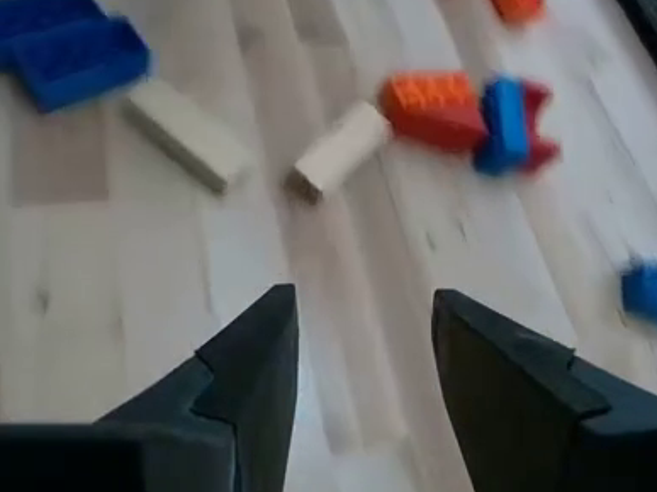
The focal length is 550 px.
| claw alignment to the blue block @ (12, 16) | left: 17 cm and up: 5 cm |
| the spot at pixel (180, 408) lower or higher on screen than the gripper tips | lower |
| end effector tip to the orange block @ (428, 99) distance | 27 cm |
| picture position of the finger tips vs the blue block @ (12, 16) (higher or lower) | lower |
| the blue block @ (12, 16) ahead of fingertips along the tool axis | 21 cm |
